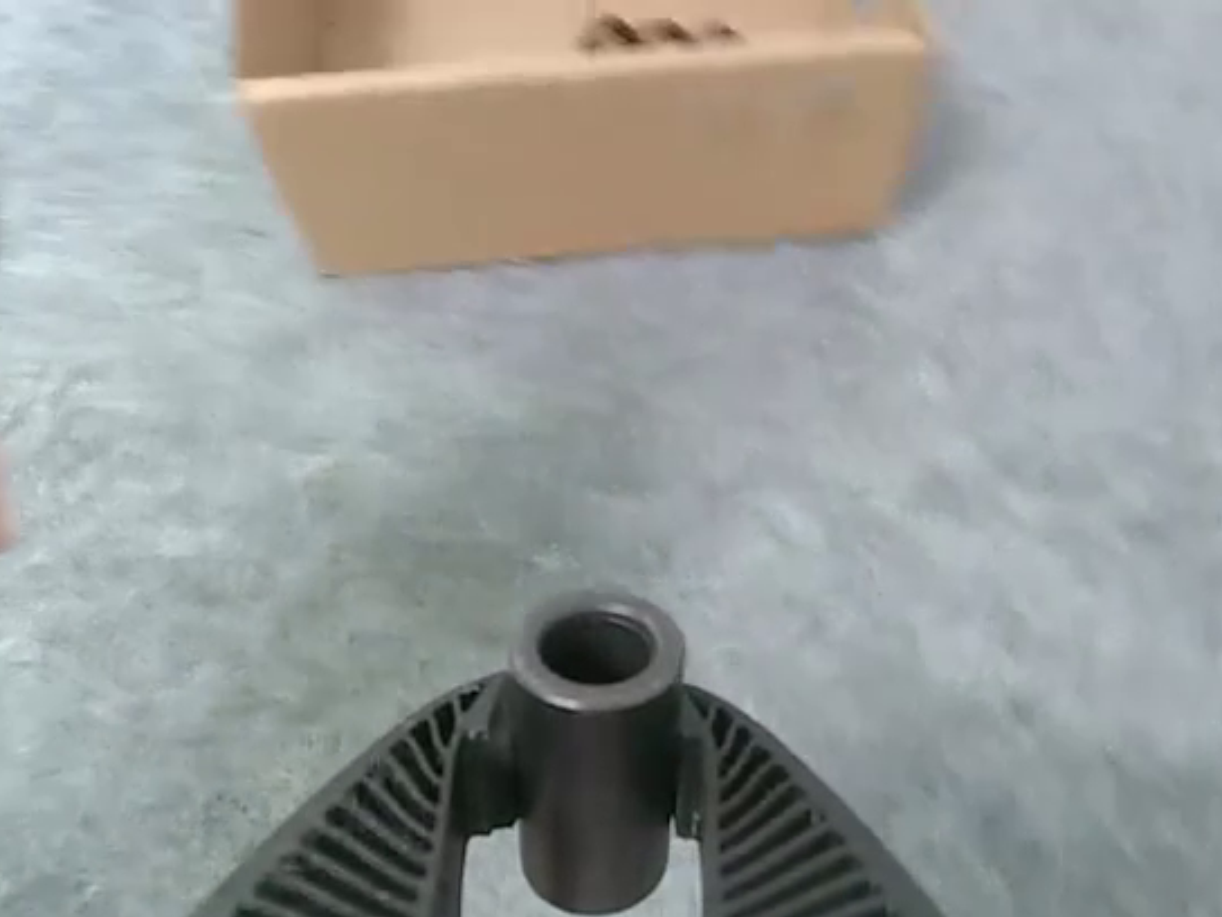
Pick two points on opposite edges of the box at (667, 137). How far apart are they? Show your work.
Actual span: about 18.7 cm
Opposite edges: (257, 137), (915, 137)
Span in pixels = 915 - 257 = 658 px
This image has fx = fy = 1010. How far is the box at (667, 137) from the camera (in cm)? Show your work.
Distance from the camera = focal length * actual span / span in pixels = 1010 * 18.7 / 658 = 28.7 cm
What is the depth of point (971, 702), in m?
0.26
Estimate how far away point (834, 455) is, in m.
0.29
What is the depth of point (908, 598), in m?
0.27
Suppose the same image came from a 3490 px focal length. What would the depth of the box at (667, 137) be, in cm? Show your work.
Distance from the camera = focal length * actual span / span in pixels = 3490 * 18.7 / 658 = 99.2 cm
